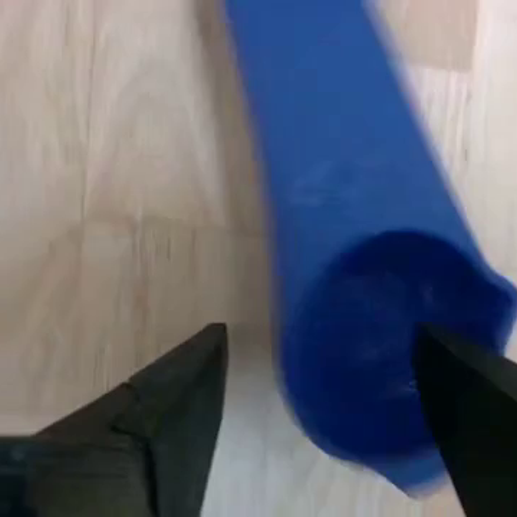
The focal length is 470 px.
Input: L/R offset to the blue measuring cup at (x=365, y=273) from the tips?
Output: Right 1.0 cm
